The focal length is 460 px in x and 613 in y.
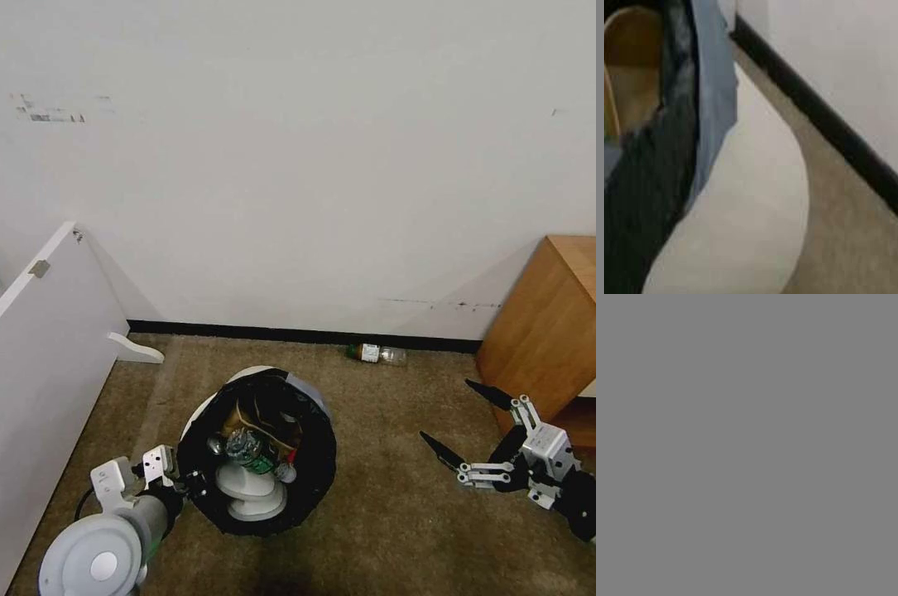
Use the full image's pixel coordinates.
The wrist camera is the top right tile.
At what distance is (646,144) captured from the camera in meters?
0.108

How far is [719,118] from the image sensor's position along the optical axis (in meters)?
0.324

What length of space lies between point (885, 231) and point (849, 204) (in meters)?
0.070

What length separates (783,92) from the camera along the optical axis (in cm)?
97.4

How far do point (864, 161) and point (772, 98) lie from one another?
23.6cm

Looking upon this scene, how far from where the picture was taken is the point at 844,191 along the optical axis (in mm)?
791

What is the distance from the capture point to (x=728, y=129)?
33.2cm

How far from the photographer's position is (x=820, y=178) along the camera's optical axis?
807 mm

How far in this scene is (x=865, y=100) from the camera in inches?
31.01

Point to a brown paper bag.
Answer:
[629, 66]

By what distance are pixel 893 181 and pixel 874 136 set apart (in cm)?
7.0

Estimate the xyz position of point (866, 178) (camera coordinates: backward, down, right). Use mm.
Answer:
(-814, 43, 210)

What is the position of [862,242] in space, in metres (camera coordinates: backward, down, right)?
(-0.717, 0.114, 0.178)

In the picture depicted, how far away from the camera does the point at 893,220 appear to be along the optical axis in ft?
2.482
